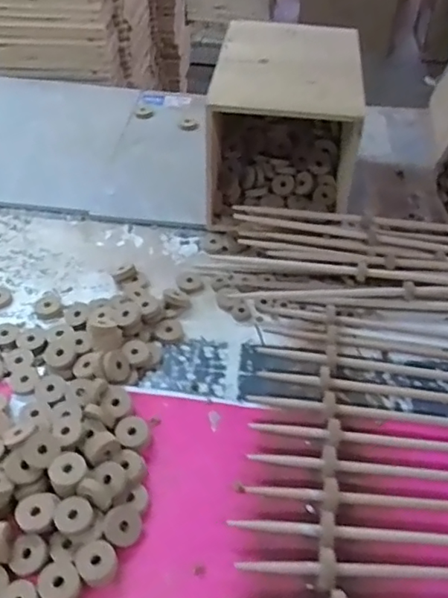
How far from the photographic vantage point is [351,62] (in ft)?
2.49

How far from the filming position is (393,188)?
0.95 meters

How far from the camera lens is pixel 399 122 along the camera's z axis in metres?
1.16

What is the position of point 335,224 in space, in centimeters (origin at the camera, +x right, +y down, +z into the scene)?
(16.1, -10.7, 82.0)

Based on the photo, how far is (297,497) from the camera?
53.8cm

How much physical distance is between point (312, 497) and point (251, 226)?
409mm

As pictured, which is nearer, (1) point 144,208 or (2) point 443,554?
(2) point 443,554

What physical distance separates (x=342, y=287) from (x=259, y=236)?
0.14m

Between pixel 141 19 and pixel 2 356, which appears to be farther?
pixel 141 19

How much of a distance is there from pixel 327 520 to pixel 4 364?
1.333ft

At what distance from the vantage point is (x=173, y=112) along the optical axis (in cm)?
107.1

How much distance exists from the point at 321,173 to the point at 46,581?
25.71 inches

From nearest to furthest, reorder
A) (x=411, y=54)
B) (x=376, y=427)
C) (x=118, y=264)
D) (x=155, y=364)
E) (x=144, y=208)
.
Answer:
(x=376, y=427)
(x=155, y=364)
(x=118, y=264)
(x=144, y=208)
(x=411, y=54)

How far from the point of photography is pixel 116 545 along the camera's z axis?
0.51 metres

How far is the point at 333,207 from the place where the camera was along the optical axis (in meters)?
0.84

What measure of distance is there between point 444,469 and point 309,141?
21.07 inches

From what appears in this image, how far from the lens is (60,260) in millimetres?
806

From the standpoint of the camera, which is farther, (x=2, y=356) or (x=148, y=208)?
(x=148, y=208)

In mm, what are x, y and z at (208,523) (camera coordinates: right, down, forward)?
(-16, 222, 548)

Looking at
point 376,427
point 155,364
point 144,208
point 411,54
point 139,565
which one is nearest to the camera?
point 139,565

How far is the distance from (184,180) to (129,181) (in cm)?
9.2

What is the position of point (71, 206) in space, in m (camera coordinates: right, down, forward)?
(-0.238, -0.143, 0.888)

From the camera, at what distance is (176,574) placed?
1.662ft
